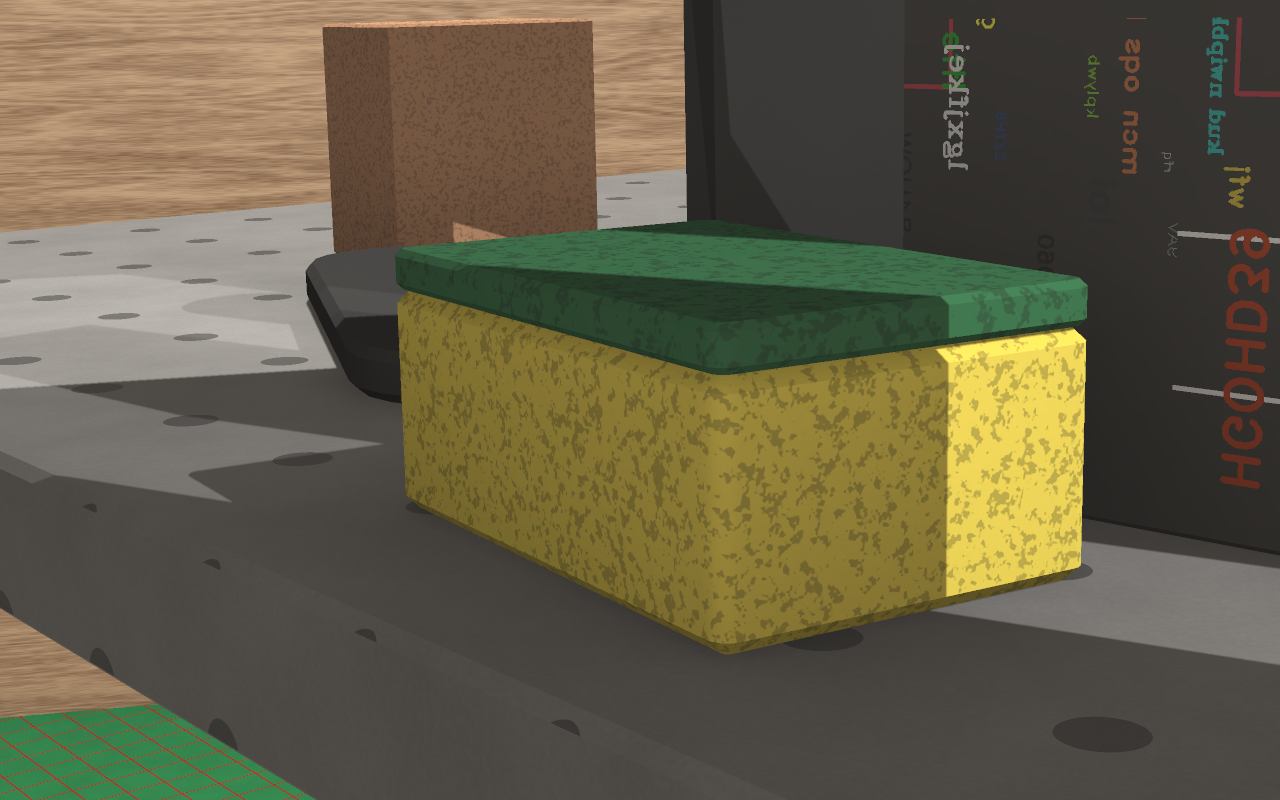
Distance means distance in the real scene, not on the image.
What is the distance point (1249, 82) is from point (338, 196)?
0.37 m

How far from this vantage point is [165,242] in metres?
0.64

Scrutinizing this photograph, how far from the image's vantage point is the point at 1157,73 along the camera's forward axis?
267 millimetres

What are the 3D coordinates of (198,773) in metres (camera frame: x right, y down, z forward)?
(-0.576, 0.487, 2.610)

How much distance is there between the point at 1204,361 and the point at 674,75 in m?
2.61

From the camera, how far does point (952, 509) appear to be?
244 mm

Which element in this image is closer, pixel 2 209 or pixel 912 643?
pixel 912 643

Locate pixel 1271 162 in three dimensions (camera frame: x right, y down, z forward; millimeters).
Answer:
(81, -31, 258)

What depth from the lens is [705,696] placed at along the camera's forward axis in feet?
0.72

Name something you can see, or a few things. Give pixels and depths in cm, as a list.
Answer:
- box [459, 130]: 56.7 cm

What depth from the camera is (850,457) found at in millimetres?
234

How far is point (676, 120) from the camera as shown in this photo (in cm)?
285.0

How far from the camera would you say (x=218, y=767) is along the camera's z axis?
2.63 meters

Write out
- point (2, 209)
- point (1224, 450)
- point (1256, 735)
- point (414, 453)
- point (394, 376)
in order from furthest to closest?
point (2, 209)
point (394, 376)
point (414, 453)
point (1224, 450)
point (1256, 735)

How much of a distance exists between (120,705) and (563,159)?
2435mm

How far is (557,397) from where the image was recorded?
0.837 ft

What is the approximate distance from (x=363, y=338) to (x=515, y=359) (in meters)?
0.13
